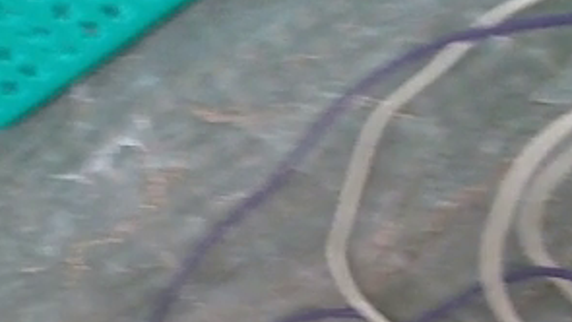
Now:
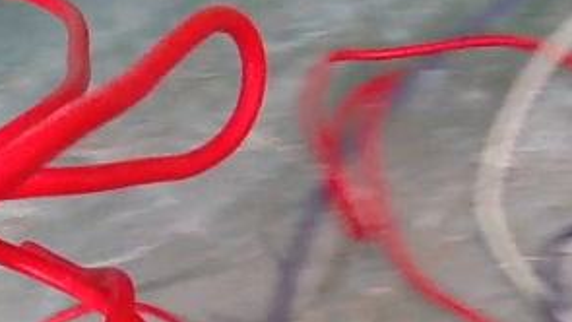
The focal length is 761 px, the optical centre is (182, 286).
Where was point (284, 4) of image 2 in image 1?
[388, 1]
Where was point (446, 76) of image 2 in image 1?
[514, 40]
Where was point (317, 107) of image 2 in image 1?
[407, 72]
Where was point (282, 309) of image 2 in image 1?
[367, 223]
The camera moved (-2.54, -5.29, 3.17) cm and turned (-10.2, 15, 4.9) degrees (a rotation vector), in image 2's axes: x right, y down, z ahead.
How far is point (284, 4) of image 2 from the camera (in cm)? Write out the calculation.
Match in image 1: (388, 1)
Lens distortion: small
With the camera's turn undone = (388, 1) rotated by (10.2, -15, -4.9) degrees = (160, -163)
Disparity in y = -163 − 4 = -167 px
Pixels from centre = -163 − 286 = -449 px
Depth = (focal length × move down − pixels from centre × move ahead) ÷ disparity = (761 × (-5.29) − (-449) × 3.17) ÷ (-167) = (-4025.69 − (-1423.33)) ÷ (-167) = -2602.36 ÷ (-167) = 15.6 cm
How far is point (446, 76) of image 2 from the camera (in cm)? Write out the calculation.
Match in image 1: (514, 40)
Lens distortion: small
With the camera's turn undone = (514, 40) rotated by (10.2, -15, -4.9) degrees = (285, -116)
Disparity in y = -116 − 76 = -192 px
Pixels from centre = -116 − 286 = -402 px
Depth = (focal length × move down − pixels from centre × move ahead) ÷ disparity = (761 × (-5.29) − (-402) × 3.17) ÷ (-192) = (-4025.69 − (-1274.34)) ÷ (-192) = -2751.35 ÷ (-192) = 14.3 cm
